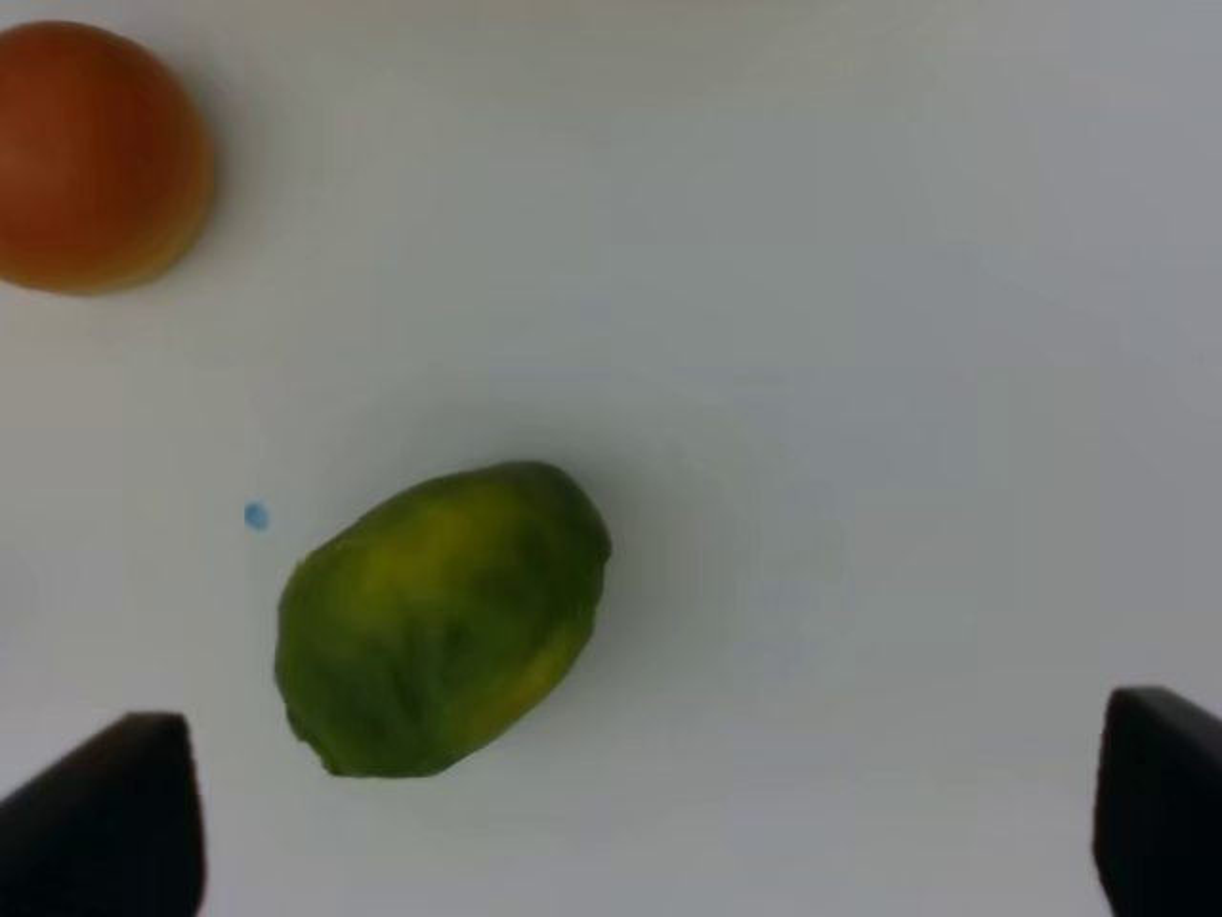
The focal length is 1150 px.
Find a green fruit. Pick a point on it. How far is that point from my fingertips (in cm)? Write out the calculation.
Where the fingertips would meet: pixel (652, 761), depth ≈ 12.0 cm
Green fruit: pixel (443, 616), depth ≈ 25.2 cm
Forward = object depth - fingertip depth = 25.2 - 12.0 = 13.2 cm
Right of the fingertips ≈ -4.1 cm
Down from the fingertips ≈ 0.2 cm
Total distance = √(forward² + right² + down²) = √(13.2² + (-4.1)² + 0.2²) = 13.8 cm
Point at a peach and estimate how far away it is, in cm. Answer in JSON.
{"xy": [92, 157], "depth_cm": 27.7}
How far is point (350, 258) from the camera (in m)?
0.325
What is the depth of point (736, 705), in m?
0.309
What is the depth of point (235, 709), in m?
0.307
